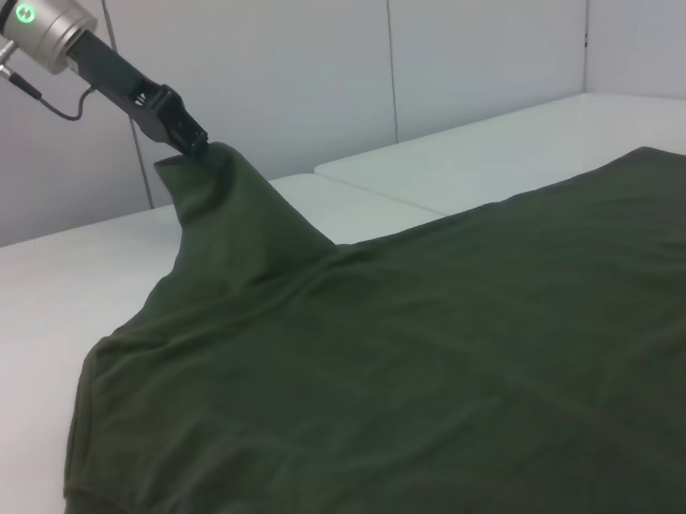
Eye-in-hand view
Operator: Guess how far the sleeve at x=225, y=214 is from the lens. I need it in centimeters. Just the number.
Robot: 58.6
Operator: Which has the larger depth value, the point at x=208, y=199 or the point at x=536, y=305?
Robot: point at x=208, y=199
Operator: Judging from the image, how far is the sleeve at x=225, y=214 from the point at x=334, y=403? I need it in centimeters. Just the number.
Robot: 25.6
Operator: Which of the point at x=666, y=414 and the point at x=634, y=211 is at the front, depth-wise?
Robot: point at x=666, y=414
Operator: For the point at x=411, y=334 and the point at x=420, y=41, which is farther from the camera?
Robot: point at x=420, y=41
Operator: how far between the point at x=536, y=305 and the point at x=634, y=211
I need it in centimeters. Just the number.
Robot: 22.5
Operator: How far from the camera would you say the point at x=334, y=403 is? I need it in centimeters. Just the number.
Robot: 38.9
